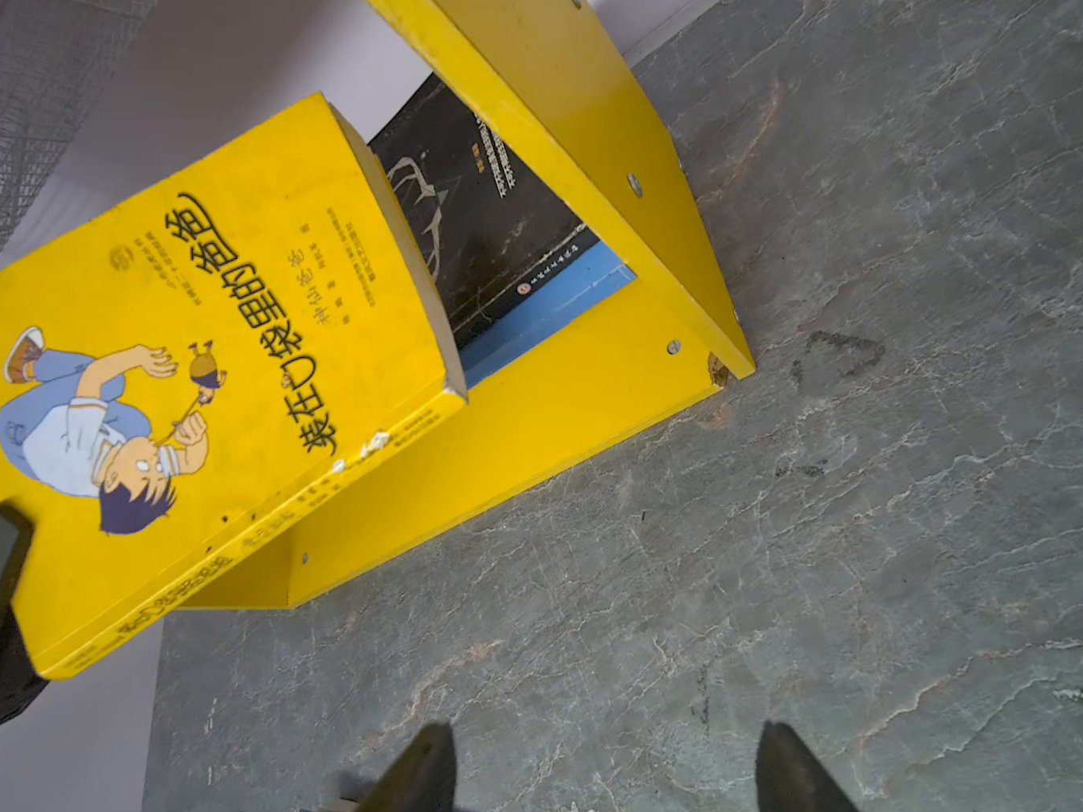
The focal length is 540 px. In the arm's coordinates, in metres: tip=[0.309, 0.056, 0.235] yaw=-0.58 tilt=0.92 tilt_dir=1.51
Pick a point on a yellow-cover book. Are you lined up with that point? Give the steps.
Yellow-cover book: pixel (173, 377)
Where the gripper would land, going straight down: (834, 665)
Error right in the image ≈ -0.198 m
Error up in the image ≈ 0.112 m
Image right, in the arm's axes = (cos(yaw), sin(yaw)) = (cos(-0.58), sin(-0.58)) = (0.836, -0.548)
Image up, in the arm's axes = (-sin(yaw), cos(yaw)) = (0.548, 0.836)
Move = error right × image right + error up × image up = -0.198 × (0.836, -0.548) + 0.112 × (0.548, 0.836) = (-0.104, 0.202) m
Goal = tip + move = (0.309, 0.056) + (-0.104, 0.202) = (0.205, 0.258) m
Distance to move = √((-0.104)² + 0.202²) = 0.227 m
Lined up (within 0.02 m)? 0.227 ≥ 0.02, so no
